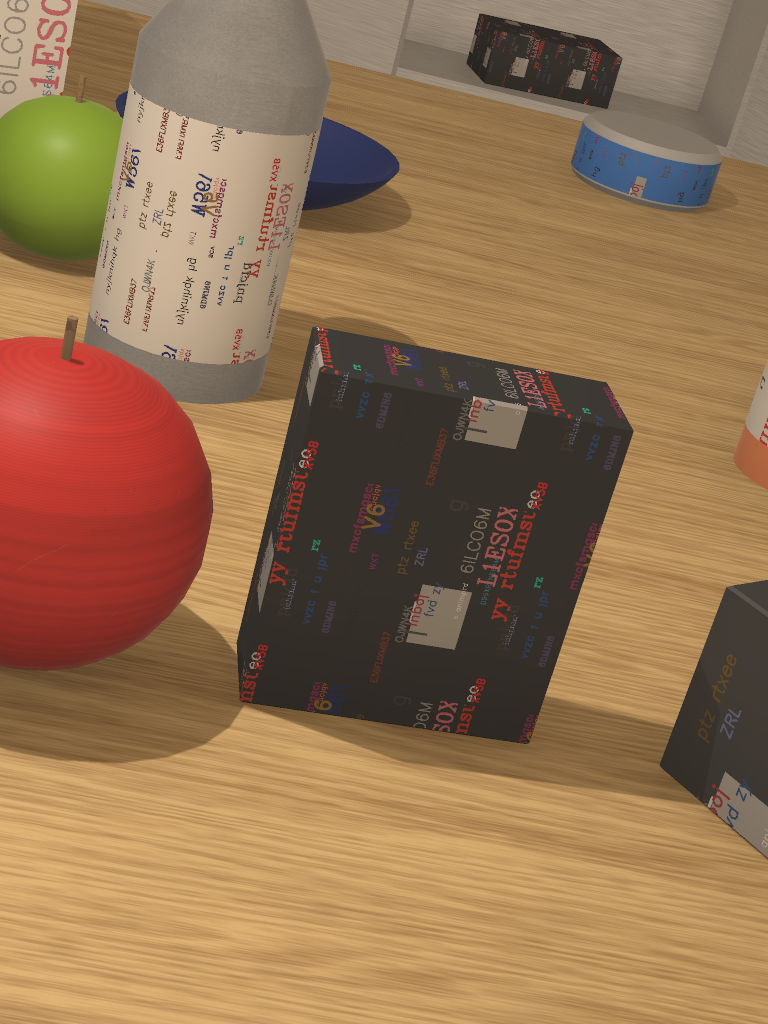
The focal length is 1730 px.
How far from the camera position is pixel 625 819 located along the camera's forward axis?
42.6cm

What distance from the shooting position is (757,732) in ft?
1.39

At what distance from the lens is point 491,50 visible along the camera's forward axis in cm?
196.8

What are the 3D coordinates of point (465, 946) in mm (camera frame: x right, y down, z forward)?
(17, 92, 368)

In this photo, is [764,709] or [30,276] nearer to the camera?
[764,709]

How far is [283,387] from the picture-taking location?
62.1cm

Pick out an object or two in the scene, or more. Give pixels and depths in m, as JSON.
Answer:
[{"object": "can", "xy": [646, 161], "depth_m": 0.983}]

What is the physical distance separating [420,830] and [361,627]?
53 millimetres

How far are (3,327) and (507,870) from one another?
0.998 ft

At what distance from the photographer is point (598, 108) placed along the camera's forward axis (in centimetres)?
201.2

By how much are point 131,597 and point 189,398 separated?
203 millimetres

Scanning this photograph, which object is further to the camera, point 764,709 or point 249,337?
point 249,337

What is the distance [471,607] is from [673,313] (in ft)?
1.41

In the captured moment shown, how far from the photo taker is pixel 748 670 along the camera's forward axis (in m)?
0.42

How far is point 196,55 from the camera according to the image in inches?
21.25

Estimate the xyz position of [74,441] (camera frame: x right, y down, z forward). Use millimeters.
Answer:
(-68, -16, 381)

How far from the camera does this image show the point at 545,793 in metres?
0.43

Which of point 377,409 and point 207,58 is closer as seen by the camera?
point 377,409
